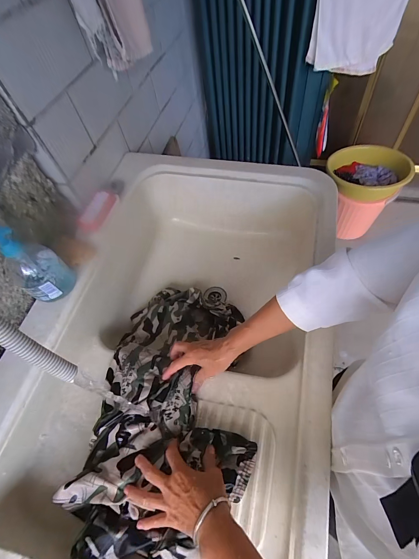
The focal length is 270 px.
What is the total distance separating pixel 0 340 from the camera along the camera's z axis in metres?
0.28

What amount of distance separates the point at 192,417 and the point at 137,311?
349mm

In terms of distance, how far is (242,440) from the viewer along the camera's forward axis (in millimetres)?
397

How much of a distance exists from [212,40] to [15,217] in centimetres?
99.7

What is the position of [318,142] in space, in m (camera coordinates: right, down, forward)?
(0.548, -0.669, 1.348)

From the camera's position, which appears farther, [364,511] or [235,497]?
[235,497]

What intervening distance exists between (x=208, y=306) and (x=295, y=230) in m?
0.30

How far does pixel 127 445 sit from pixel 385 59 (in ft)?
5.03

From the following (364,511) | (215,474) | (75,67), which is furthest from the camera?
(75,67)

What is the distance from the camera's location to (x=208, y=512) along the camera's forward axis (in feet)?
0.97

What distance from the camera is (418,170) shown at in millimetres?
1413

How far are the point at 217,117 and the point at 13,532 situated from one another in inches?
64.57

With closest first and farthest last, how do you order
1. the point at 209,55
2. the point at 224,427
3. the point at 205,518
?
the point at 205,518 → the point at 224,427 → the point at 209,55

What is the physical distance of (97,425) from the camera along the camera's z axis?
46.2cm

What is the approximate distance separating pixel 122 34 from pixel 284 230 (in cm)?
57.6

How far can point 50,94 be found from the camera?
2.402 feet

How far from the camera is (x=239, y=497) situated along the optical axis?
36.2 cm

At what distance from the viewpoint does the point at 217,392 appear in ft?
1.53

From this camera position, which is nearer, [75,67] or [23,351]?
[23,351]

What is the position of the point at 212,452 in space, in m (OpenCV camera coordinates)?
(0.006, 0.273, 0.401)

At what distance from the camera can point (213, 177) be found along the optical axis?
72.0cm

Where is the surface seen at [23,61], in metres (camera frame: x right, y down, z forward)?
(-0.407, -0.478, 0.665)

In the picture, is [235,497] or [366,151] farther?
[366,151]
